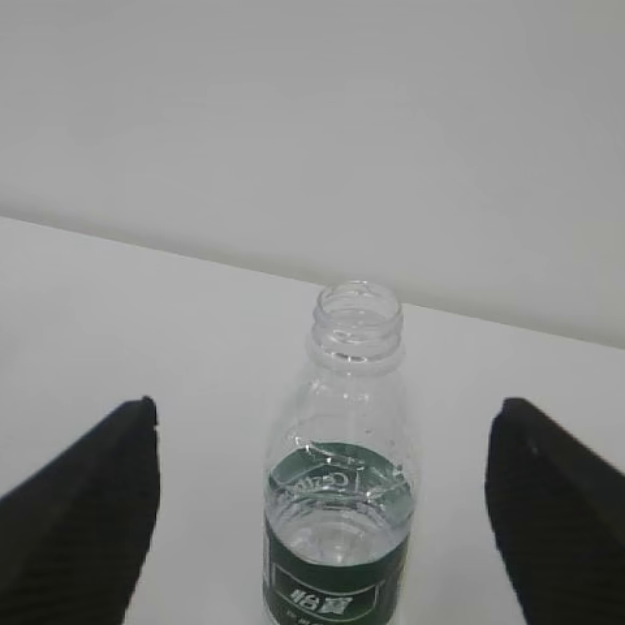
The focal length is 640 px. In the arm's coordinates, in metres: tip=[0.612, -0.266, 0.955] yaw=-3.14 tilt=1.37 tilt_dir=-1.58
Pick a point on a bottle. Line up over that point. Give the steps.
Bottle: pixel (343, 483)
Going straight down, the gripper lands: below the picture
Gap right in the picture ≈ 0.017 m
Gap up in the picture ≈ 0.062 m
Picture right, in the arm's axes = (cos(yaw), sin(yaw)) = (cos(-3.14), sin(-3.14)) = (-1.000, -0.002)
Picture up, in the arm's axes = (-sin(yaw), cos(yaw)) = (0.002, -1.000)
Move = gap right × picture right + gap up × picture up = 0.017 × (-1.000, -0.002) + 0.062 × (0.002, -1.000) = (-0.017, -0.062) m
Target = tip + move = (0.612, -0.266) + (-0.017, -0.062) = (0.595, -0.328) m
Length of the move = √((-0.017)² + (-0.062)²) = 0.064 m
Lined up before moving (within 0.02 m)? 0.064 ≥ 0.02, so no
